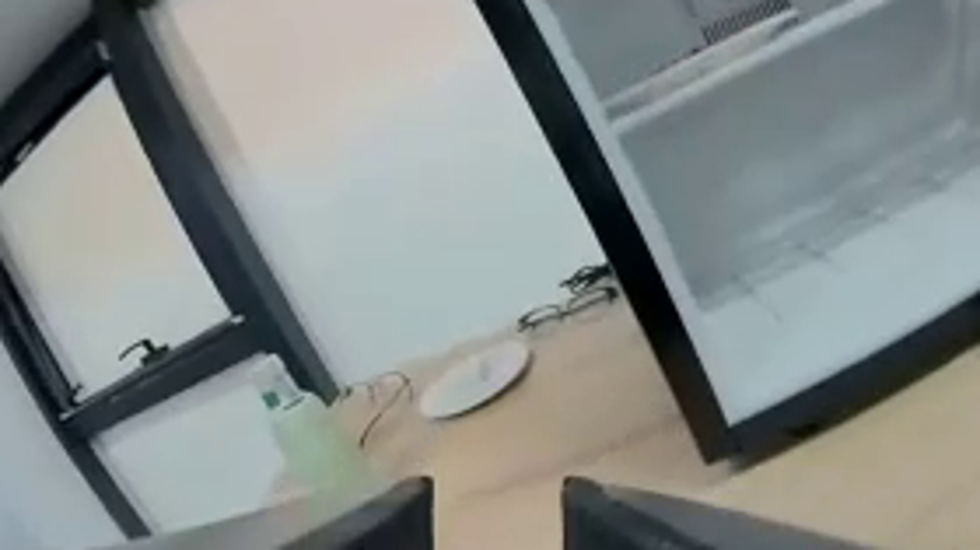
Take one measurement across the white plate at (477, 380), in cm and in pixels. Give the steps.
Real size ≈ 14.8 cm
Opposite edges: (424, 415), (526, 347)
Apparent size = sqrt((526 - 424)^2 + (415 - 347)^2) = 123 px
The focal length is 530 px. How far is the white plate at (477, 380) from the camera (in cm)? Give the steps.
Depth = focal length * real size / apparent size = 530 * 14.8 / 123 = 63.8 cm
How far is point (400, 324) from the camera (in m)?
1.17
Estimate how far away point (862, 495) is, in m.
0.23
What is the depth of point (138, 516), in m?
1.34
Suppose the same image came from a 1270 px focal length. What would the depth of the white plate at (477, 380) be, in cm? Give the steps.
Depth = focal length * real size / apparent size = 1270 * 14.8 / 123 = 152.8 cm
